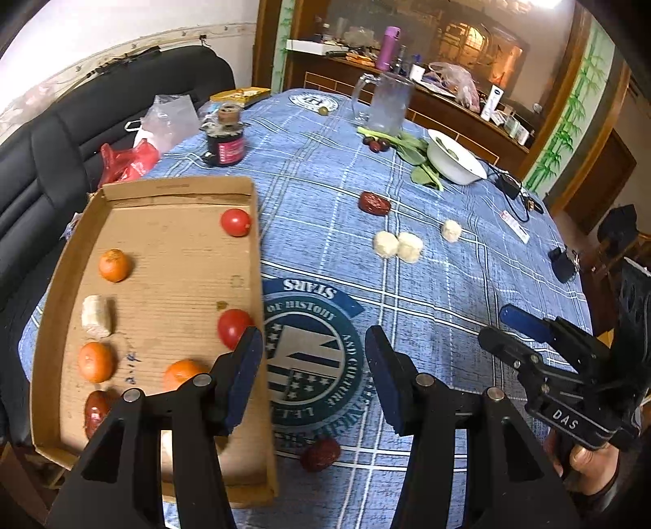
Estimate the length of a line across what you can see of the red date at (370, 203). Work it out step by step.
Real size ~ 4.2 cm
Edges: (358, 199), (389, 210)
Apparent size = sqrt((389 - 358)**2 + (210 - 199)**2) = 33 px
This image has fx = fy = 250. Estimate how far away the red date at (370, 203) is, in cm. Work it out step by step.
Distance from the camera = focal length * real size / apparent size = 250 * 4.2 / 33 = 31.8 cm
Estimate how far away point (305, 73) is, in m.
0.98
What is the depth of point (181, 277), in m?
0.21
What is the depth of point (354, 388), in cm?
19.1
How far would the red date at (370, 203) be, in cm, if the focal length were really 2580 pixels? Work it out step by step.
Distance from the camera = focal length * real size / apparent size = 2580 * 4.2 / 33 = 328.4 cm
